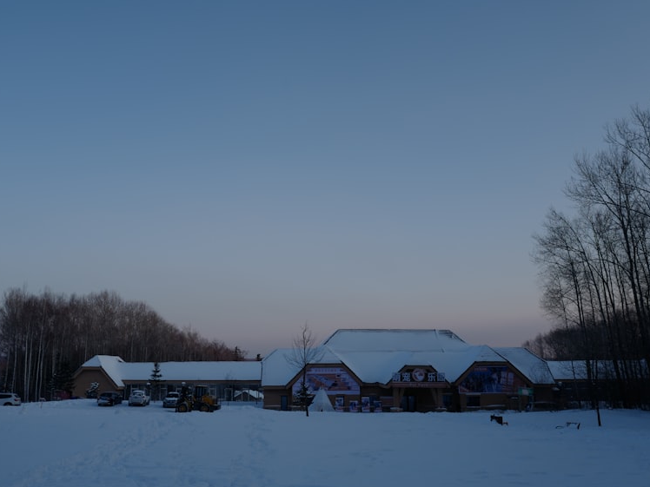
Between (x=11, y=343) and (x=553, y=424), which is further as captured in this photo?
(x=11, y=343)

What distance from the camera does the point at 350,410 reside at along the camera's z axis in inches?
2038

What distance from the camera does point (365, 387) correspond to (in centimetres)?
5403

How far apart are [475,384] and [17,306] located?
61.9 m

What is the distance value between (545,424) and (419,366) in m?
20.8

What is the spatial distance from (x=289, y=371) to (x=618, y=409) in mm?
27590

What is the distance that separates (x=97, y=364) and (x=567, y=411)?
149 ft

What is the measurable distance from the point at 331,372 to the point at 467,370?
40.6 feet

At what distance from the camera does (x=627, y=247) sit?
39.5 m

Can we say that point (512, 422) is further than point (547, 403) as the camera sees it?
No

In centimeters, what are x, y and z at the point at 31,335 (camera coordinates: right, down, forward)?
(-3832, 1203, 7142)

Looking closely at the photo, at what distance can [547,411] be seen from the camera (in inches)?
1916

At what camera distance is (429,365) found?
2086 inches

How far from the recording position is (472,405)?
5266 cm

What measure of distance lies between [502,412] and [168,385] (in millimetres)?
35193

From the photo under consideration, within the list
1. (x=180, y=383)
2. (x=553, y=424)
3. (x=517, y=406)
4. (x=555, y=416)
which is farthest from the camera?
(x=180, y=383)

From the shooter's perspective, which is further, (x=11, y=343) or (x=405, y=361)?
(x=11, y=343)

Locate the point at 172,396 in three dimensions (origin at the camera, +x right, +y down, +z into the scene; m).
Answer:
(-13.01, 12.98, 47.55)

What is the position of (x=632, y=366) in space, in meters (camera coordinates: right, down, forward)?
(21.83, 8.76, 42.42)

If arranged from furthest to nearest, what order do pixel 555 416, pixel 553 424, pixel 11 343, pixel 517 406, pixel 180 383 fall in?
1. pixel 11 343
2. pixel 180 383
3. pixel 517 406
4. pixel 555 416
5. pixel 553 424

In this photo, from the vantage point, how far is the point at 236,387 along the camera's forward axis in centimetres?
6580

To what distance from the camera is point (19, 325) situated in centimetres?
7276

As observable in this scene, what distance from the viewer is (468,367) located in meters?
52.9
